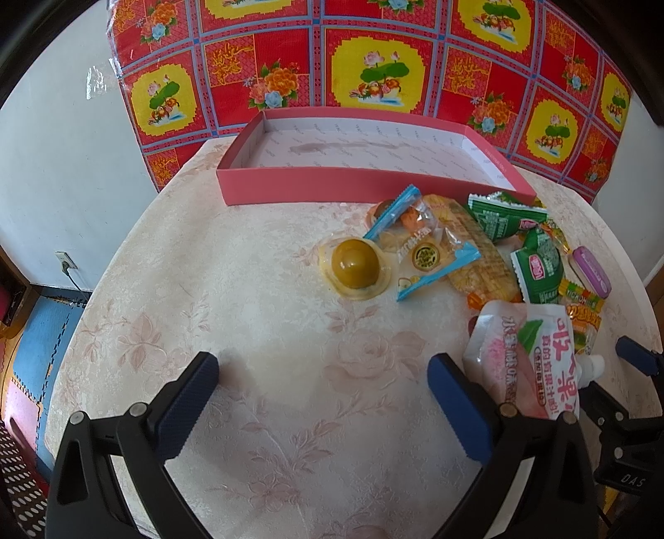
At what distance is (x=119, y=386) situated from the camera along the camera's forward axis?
3.78 inches

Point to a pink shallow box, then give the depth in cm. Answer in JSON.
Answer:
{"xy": [299, 185], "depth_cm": 17.4}

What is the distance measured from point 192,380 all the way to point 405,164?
253 mm

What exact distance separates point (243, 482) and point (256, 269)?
0.379 ft

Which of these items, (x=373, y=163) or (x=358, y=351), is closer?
(x=358, y=351)

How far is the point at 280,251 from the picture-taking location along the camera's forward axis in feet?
0.515

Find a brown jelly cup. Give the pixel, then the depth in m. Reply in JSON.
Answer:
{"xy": [357, 265], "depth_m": 0.131}

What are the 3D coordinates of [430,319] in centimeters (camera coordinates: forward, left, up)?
(12.7, -5.9, -1.9)

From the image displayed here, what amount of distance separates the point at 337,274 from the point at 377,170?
83 millimetres

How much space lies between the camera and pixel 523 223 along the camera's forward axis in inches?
4.84

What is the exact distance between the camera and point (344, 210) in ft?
0.594

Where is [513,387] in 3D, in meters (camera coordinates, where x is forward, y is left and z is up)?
(0.073, -0.077, -0.042)

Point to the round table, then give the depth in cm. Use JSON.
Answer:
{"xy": [233, 315], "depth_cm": 12.9}

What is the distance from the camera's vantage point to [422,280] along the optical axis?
0.412ft

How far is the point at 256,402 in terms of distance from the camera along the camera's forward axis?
10.3cm

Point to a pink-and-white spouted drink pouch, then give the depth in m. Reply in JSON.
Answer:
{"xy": [527, 361], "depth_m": 0.077}

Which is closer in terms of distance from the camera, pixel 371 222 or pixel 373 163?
pixel 371 222

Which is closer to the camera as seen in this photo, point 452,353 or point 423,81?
point 452,353

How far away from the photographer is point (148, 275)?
142mm

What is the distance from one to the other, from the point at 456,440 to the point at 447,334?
0.183 feet

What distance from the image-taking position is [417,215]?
5.51 inches
